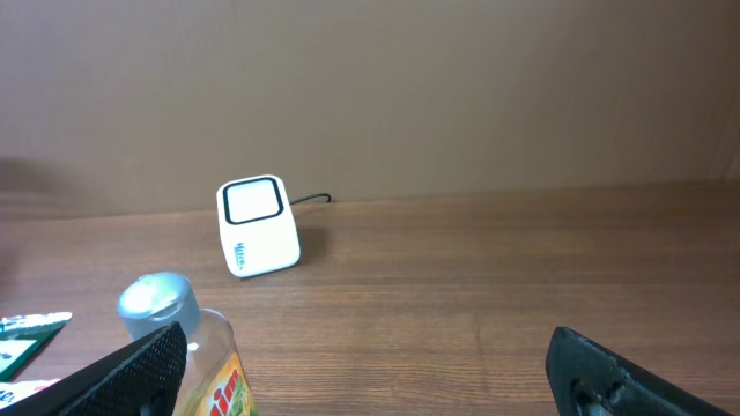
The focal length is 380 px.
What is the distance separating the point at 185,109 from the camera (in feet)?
1.926

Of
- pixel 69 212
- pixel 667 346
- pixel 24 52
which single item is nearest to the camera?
pixel 667 346

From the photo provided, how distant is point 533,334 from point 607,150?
37.0 centimetres

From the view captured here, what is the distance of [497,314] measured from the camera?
1.195ft

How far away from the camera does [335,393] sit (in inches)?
11.87

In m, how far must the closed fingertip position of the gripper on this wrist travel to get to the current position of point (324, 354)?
0.268

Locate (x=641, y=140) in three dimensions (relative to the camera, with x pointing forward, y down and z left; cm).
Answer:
(55.1, -9.9, -40.8)

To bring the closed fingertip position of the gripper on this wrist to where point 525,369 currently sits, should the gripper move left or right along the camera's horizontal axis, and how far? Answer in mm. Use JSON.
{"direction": "right", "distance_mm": 131}

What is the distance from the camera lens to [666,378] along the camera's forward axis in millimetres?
286

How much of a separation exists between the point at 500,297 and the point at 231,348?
0.281m

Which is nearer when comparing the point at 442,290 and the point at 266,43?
the point at 442,290

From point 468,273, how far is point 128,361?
39.3 centimetres

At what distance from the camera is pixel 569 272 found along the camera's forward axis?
16.24 inches

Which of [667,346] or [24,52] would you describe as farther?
[24,52]

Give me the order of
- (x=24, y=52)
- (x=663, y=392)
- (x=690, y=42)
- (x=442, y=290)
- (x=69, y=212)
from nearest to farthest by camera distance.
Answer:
(x=663, y=392) < (x=442, y=290) < (x=690, y=42) < (x=24, y=52) < (x=69, y=212)

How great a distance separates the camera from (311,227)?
567mm

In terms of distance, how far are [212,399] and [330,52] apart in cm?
46.9

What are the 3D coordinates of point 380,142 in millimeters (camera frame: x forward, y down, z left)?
(585, -101, -23)

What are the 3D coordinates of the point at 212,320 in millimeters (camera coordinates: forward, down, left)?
(192, 58, 79)

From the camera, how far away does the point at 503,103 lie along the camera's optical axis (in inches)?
21.41

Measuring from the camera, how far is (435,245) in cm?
48.7

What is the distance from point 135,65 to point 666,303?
737mm

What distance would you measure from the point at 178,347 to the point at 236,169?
1.870 feet

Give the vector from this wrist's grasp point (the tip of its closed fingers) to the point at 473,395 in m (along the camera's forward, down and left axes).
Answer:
(0.194, 0.111, -0.083)

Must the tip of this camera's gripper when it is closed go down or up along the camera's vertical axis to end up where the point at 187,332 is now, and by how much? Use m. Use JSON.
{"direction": "down", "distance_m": 0.024}

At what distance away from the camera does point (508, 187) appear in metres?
0.603
